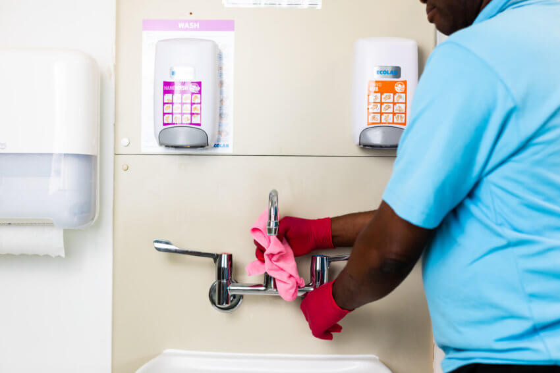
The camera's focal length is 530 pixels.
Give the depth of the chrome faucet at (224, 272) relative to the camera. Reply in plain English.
Around 105.9 centimetres.

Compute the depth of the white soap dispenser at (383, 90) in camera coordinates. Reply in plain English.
Close to 103.2 centimetres.

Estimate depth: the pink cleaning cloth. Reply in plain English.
Depth: 101.3 centimetres.

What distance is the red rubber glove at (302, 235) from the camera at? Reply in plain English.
Looks like 104.6 centimetres.

